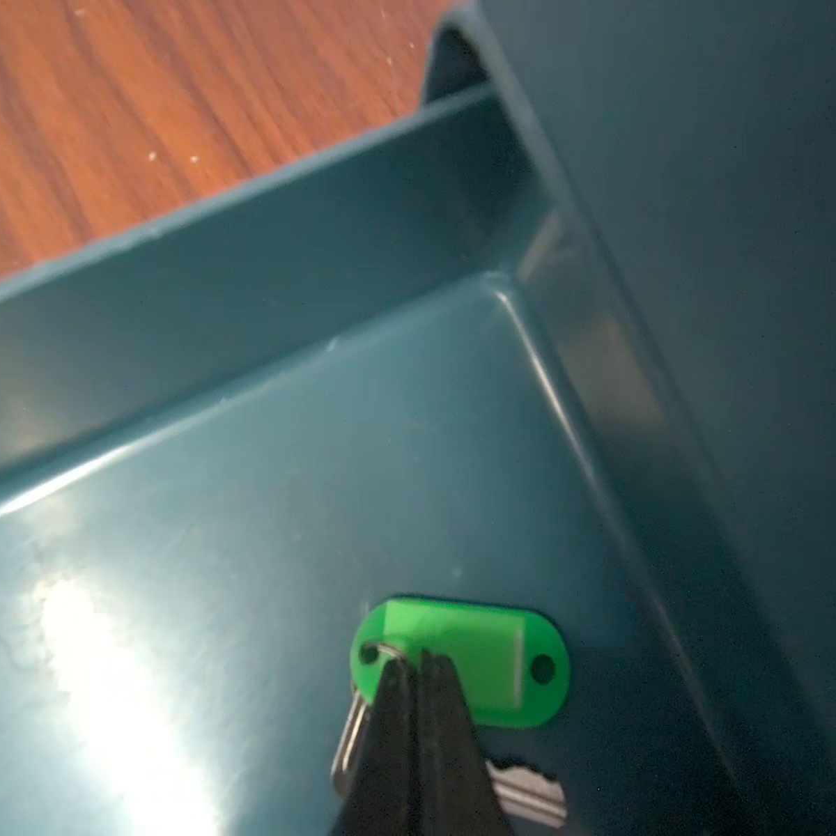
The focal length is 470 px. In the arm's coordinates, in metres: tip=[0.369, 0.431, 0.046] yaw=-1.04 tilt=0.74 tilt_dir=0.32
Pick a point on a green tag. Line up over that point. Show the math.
Green tag: pixel (502, 646)
Where the gripper would land: (384, 671)
Gap right in the picture: about 0.025 m
Gap up in the picture: about 0.006 m
Picture right, in the arm's axes = (cos(yaw), sin(yaw)) = (cos(-1.04), sin(-1.04)) = (0.506, -0.862)
Picture up, in the arm's axes = (-sin(yaw), cos(yaw)) = (0.862, 0.506)
Move = gap right * picture right + gap up * picture up = 0.025 * (0.506, -0.862) + 0.006 * (0.862, 0.506) = (0.018, -0.019) m
Goal = tip + move = (0.369, 0.431) + (0.018, -0.019) = (0.387, 0.412) m
Distance to move = sqrt(0.018^2 + (-0.019)^2) = 0.026 m
Lined up before the move (within 0.02 m)? 0.026 >= 0.02, so no
